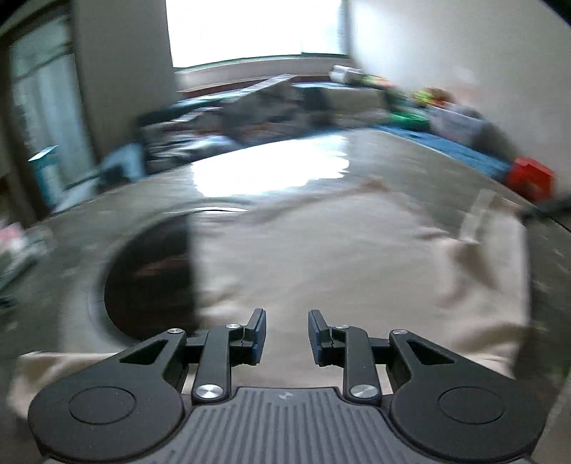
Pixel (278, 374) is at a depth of 163 mm.
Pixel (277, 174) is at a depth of 454 mm.
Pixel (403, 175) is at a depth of 431 mm.
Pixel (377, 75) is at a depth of 2339 mm.
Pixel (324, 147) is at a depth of 560 mm.
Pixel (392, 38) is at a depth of 1877 mm.
